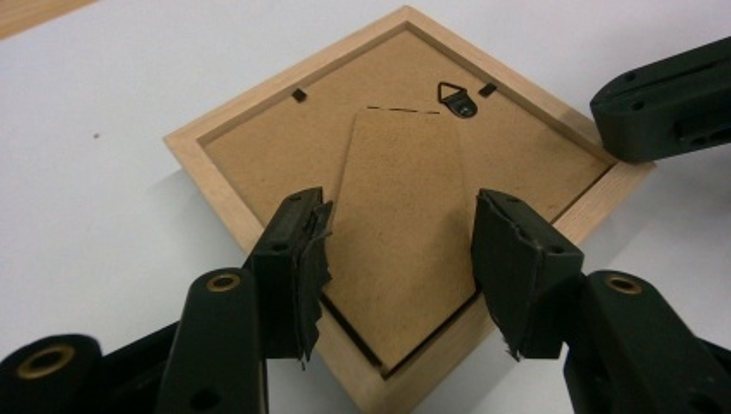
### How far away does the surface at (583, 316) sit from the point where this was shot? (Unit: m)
approximately 0.063 m

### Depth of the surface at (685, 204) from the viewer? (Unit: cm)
approximately 14.7 cm

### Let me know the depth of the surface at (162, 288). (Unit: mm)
approximately 139 mm

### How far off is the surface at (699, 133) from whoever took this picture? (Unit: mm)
approximately 98 mm

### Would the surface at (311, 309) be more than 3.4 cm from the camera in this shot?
yes

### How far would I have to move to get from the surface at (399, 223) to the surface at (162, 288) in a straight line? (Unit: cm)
approximately 9.3 cm

